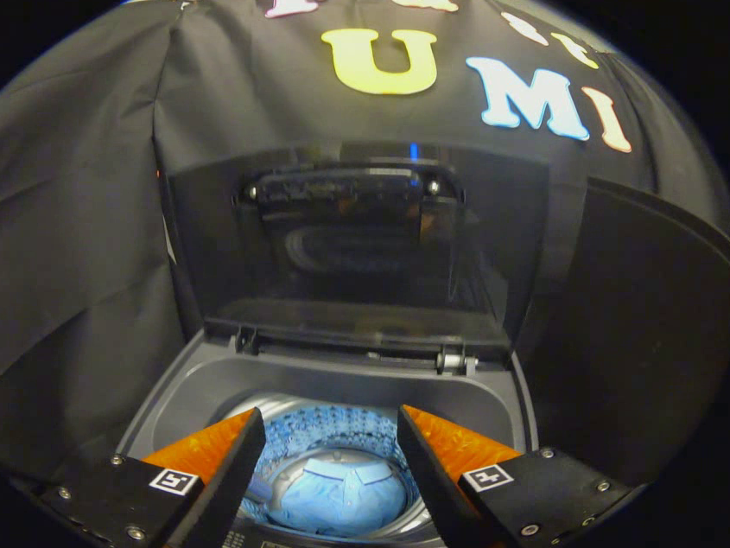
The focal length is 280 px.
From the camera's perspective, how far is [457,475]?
0.072 meters

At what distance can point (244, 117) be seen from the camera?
57.1 centimetres

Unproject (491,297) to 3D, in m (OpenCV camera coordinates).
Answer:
(0.117, 0.023, 0.243)

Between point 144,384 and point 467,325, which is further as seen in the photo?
point 144,384

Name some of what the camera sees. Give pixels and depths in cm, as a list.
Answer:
- lid [362,234]: 23.6 cm
- top-loading washing machine [336,380]: 24.5 cm

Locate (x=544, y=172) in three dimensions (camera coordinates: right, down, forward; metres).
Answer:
(0.149, -0.098, 0.184)

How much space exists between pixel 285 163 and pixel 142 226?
1.781ft

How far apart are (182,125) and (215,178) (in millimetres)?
552

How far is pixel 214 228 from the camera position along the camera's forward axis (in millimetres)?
250

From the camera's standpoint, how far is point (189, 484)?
50mm

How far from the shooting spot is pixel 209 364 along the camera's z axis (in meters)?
0.233

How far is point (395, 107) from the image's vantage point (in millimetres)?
627

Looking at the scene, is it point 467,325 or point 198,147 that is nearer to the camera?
point 467,325

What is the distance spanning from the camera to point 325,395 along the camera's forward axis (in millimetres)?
253

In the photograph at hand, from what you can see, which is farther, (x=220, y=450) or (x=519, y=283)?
(x=519, y=283)

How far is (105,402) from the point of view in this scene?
36.9 centimetres

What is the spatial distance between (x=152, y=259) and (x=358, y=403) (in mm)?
615

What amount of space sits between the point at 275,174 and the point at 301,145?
36 mm
